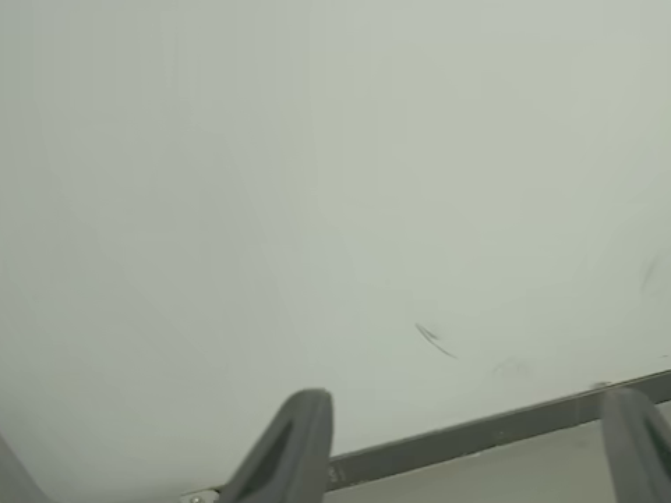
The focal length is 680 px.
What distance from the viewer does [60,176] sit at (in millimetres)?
682

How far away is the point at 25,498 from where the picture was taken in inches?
29.29

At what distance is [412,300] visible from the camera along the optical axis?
720 mm

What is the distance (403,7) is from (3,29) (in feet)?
1.081

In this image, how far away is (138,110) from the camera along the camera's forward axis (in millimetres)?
662

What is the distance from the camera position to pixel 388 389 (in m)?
0.757

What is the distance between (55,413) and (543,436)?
54.1cm

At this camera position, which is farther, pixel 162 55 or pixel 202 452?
pixel 202 452

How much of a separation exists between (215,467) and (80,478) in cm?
14.5

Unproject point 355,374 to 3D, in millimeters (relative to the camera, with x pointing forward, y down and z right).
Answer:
(750, 135, 21)

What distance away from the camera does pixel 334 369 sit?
2.448 feet

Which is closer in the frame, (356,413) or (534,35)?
(534,35)

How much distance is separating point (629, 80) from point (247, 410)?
0.524 metres

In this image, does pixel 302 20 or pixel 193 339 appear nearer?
pixel 302 20

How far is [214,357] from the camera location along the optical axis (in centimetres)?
74.2

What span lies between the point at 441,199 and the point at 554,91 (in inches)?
5.87

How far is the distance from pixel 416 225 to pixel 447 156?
74mm

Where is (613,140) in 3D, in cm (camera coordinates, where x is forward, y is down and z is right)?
(65.9, -11.4, 27.4)

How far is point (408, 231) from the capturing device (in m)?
0.695

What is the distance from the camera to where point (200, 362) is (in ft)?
2.440

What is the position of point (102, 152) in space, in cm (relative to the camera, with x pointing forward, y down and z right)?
(67.4, -8.4, -20.1)
